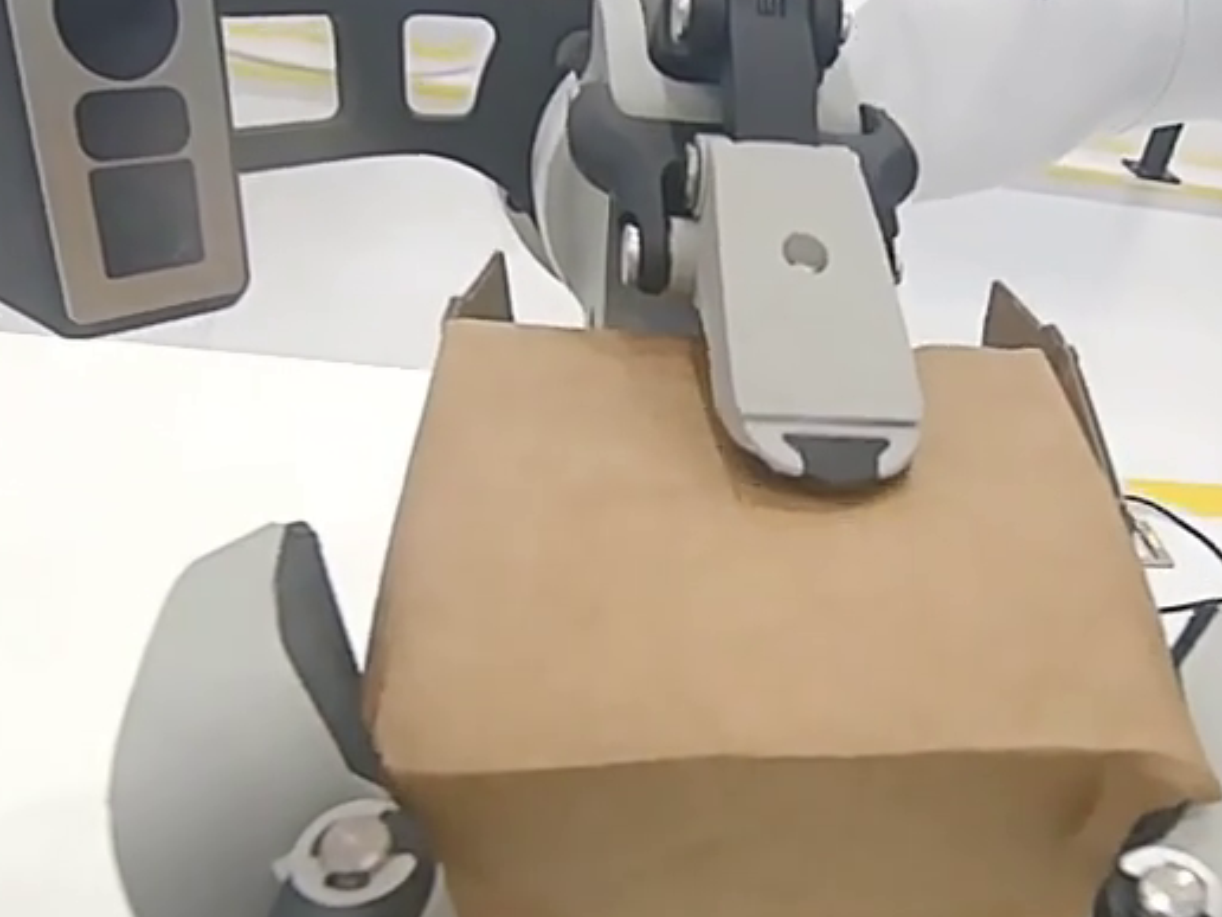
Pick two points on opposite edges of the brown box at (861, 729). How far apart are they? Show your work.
Real span ≈ 7.2 cm
Edge pixels: (368, 729), (1194, 729)
Span in pixels = 1194 − 368 = 826 px
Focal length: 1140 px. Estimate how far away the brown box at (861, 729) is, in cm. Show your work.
Distance from the camera = focal length × real span ÷ span in pixels = 1140 × 7.2 ÷ 826 = 9.9 cm
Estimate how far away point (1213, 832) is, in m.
0.098
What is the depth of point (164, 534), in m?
0.474
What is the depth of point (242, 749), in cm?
9.1
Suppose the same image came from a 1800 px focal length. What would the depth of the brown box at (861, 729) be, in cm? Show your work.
Distance from the camera = focal length × real span ÷ span in pixels = 1800 × 7.2 ÷ 826 = 15.7 cm
